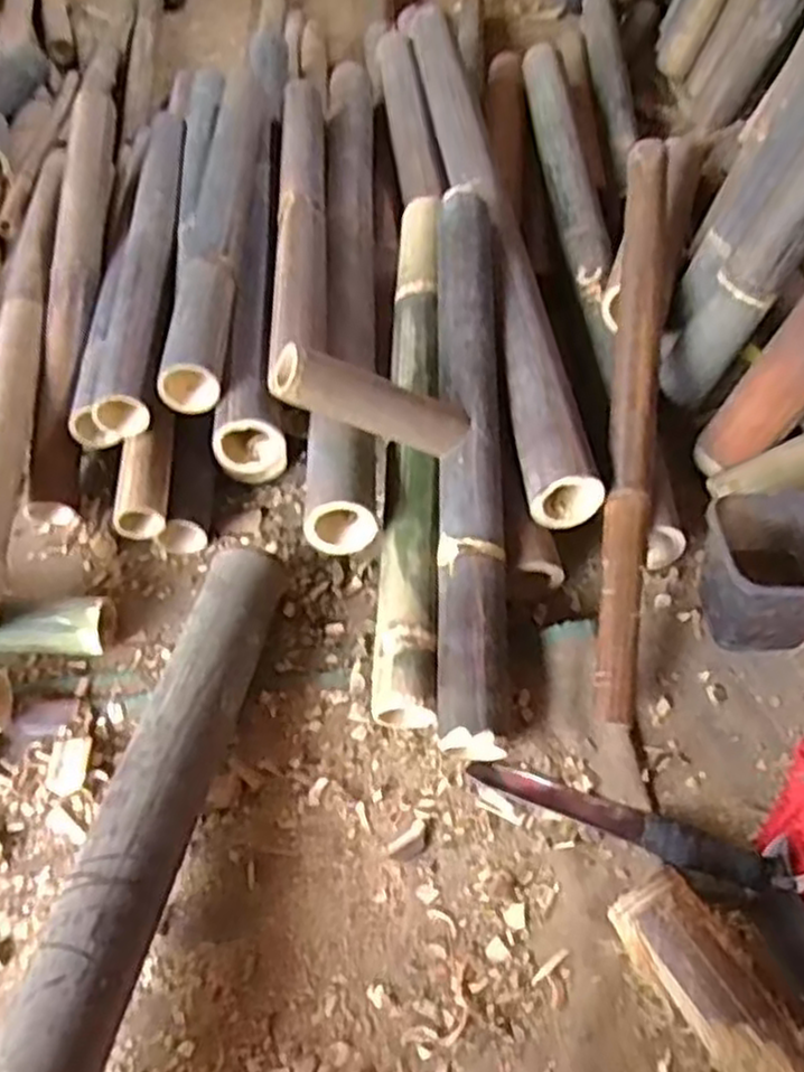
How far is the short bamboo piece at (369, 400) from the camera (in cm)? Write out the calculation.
Edges: (272, 365), (465, 438)
True span ≈ 20.1 cm
Apparent span = sqrt((465 - 272)^2 + (438 - 365)^2) = 206 px
Focal length ≈ 840 px
Distance = focal length * true span / apparent span = 840 * 20.1 / 206 = 82.0 cm
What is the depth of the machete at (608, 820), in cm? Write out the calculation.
Edges: (470, 764), (769, 886)
True span ≈ 27.6 cm
Apparent span = sqrt((769 - 470)^2 + (886 - 764)^2) = 323 px
Distance = focal length * true span / apparent span = 840 * 27.6 / 323 = 71.8 cm
